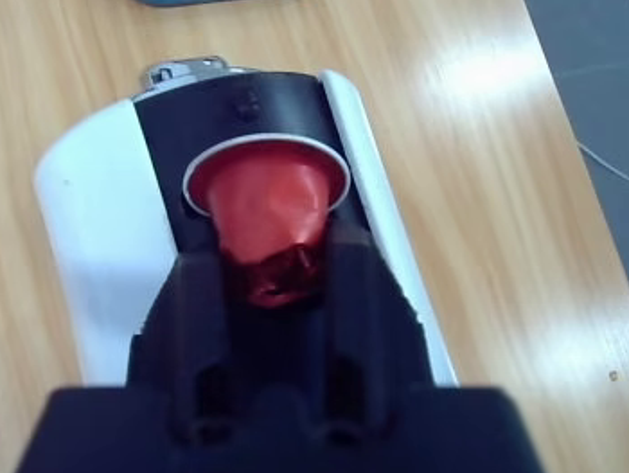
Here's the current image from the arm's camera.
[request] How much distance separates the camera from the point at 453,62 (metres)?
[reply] That's 0.450 m.
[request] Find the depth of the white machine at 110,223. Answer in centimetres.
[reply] 12.7 cm or so.
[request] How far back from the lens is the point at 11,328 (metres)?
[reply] Maybe 0.288 m.
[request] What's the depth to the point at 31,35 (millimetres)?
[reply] Around 331 mm.
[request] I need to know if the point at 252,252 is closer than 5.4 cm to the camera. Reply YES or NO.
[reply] NO
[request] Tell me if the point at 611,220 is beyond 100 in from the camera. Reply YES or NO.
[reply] NO
